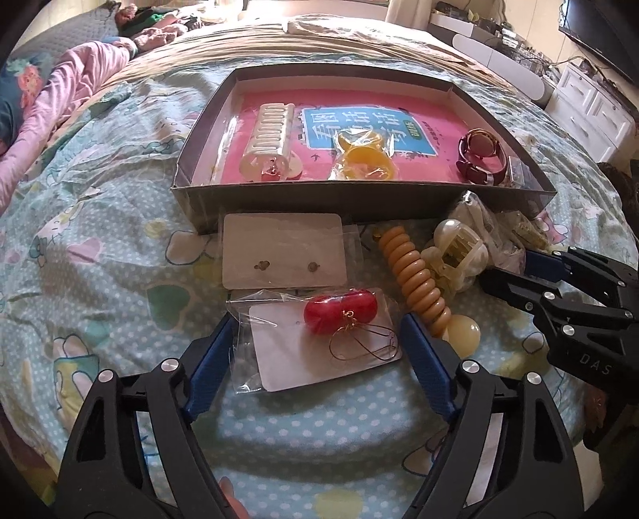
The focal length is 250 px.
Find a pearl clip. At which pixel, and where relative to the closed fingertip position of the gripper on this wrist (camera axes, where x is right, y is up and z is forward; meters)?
(459, 248), offset (0.073, 0.038, -0.018)

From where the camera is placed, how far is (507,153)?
0.648 ft

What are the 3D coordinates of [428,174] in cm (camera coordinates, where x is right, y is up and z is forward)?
(9.0, 6.6, 18.1)

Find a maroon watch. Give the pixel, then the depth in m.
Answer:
(479, 156), 0.205 m

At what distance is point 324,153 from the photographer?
18.5 centimetres

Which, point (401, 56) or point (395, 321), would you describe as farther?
point (401, 56)

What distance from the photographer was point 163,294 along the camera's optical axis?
114mm

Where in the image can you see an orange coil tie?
(415,276)

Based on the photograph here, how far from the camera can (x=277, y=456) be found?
0.08m

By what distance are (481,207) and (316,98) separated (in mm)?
221

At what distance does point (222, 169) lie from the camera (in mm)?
173

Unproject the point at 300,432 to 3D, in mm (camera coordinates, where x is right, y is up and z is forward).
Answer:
(-8, -74, 82)

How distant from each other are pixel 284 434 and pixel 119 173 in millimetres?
254

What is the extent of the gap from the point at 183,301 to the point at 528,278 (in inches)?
7.59

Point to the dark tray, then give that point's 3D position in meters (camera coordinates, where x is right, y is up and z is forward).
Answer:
(359, 200), at (0.022, 0.030, 0.131)

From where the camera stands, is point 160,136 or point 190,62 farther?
point 190,62

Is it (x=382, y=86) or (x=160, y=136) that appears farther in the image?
(x=382, y=86)

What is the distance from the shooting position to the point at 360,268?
133mm

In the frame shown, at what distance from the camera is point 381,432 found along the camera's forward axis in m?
0.08

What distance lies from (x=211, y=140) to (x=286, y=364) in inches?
6.86

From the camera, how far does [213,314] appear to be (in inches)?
4.40

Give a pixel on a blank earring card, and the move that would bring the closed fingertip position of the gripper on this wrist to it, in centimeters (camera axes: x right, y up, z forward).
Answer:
(280, 248), offset (-2.0, 3.8, -0.6)
